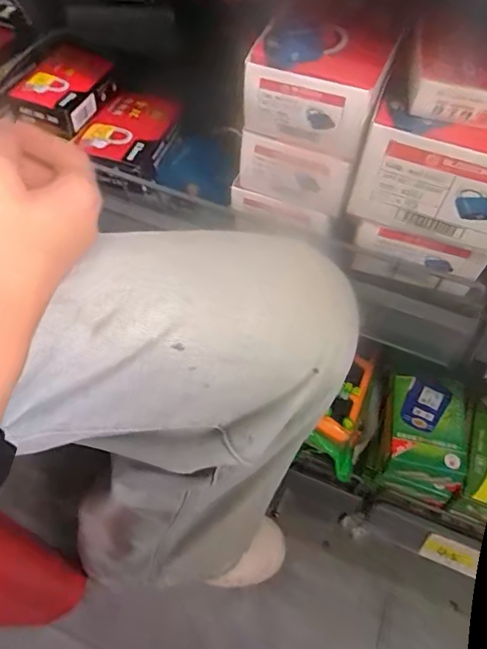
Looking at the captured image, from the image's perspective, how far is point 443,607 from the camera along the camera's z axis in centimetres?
63.7

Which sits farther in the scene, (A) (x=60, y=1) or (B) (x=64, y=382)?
(A) (x=60, y=1)

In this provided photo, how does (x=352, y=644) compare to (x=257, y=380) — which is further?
(x=352, y=644)

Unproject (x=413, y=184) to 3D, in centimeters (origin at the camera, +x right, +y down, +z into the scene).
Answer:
(9.6, -7.9, 28.7)

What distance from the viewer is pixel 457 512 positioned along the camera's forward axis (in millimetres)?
494

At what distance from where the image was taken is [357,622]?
2.009 ft

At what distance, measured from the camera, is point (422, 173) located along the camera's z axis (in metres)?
0.280

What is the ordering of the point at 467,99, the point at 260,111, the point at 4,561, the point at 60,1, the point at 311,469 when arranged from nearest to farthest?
the point at 467,99 < the point at 260,111 < the point at 60,1 < the point at 4,561 < the point at 311,469

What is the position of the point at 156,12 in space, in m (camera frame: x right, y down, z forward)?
(-0.056, -0.201, 0.328)

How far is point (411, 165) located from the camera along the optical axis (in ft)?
0.914

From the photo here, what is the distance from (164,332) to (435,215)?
0.172 metres

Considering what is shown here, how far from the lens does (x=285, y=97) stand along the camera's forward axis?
28.0cm

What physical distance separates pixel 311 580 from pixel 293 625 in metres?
0.064

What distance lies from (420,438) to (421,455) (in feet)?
0.056

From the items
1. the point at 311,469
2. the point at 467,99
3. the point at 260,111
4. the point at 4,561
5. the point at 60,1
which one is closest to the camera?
the point at 467,99

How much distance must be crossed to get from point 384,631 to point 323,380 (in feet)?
1.535

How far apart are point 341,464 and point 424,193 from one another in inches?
12.18

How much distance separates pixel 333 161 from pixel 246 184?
66mm

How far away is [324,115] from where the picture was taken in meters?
0.279

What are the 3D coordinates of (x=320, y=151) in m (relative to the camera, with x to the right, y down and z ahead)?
(0.045, -0.102, 0.301)

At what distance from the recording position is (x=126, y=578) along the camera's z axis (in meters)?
0.567

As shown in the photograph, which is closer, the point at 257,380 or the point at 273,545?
the point at 257,380

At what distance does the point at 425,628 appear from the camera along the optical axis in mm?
621
